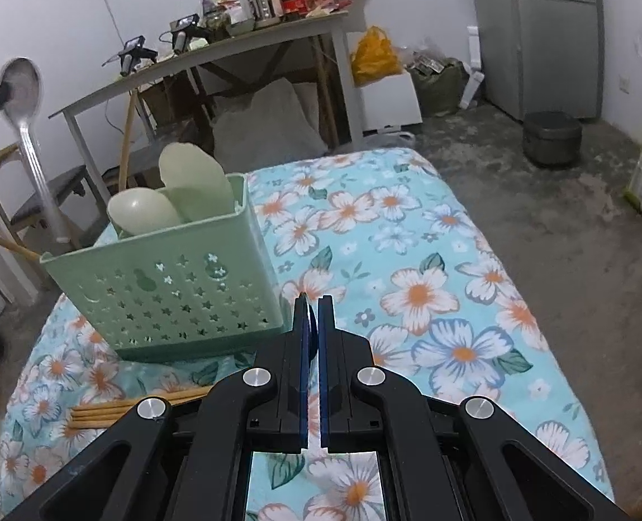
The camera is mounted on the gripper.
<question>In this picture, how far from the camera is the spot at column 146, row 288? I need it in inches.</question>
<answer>9.3in.</answer>
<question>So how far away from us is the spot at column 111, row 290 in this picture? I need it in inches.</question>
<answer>9.2in.</answer>
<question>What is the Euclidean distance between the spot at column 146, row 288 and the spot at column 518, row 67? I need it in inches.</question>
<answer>78.0in.</answer>
